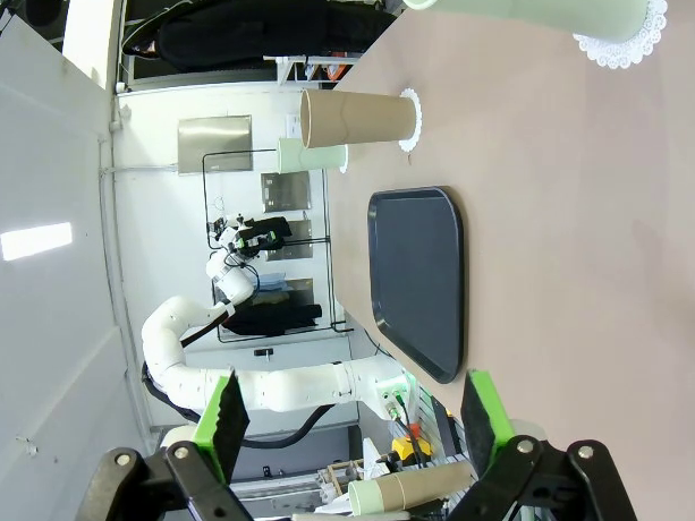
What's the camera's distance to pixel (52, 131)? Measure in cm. About 244.5 cm
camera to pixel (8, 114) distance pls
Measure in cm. About 179.6 cm
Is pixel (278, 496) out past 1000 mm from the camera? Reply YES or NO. YES
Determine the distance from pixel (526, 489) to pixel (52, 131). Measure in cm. About 343.9 cm
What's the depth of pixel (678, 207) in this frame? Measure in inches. About 7.8 in
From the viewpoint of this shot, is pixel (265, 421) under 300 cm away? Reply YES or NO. NO
